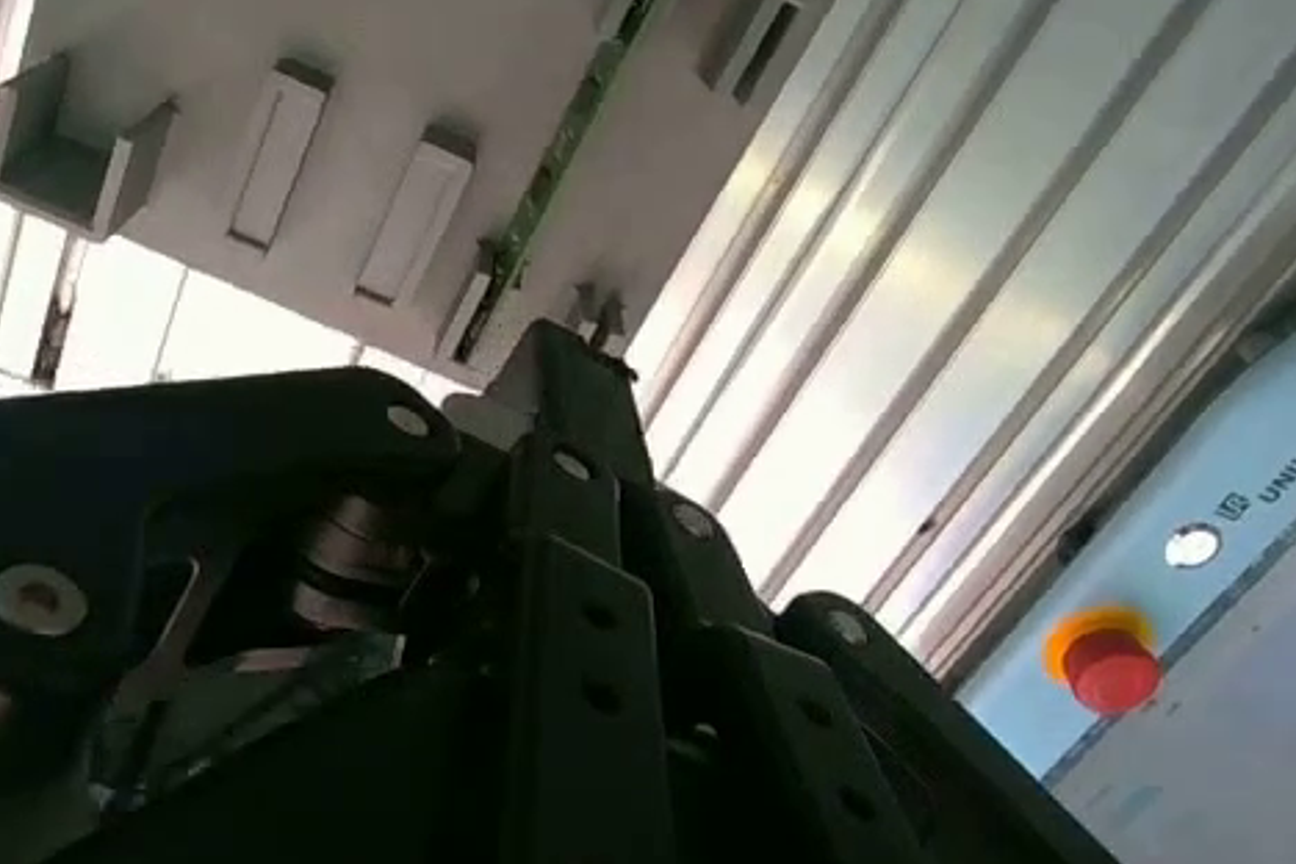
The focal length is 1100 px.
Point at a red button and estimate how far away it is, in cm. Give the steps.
Pixel: (1111, 671)
Endpoints: (1077, 639), (1142, 703)
Span in the image = √((1142 − 1077)² + (703 − 639)²) = 91 px
Real span ≈ 3.0 cm
Depth = focal length × real span ÷ span in the image = 1100 × 3.0 ÷ 91 = 36.3 cm
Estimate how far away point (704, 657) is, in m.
0.107
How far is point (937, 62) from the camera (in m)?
0.321
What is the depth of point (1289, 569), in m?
0.372
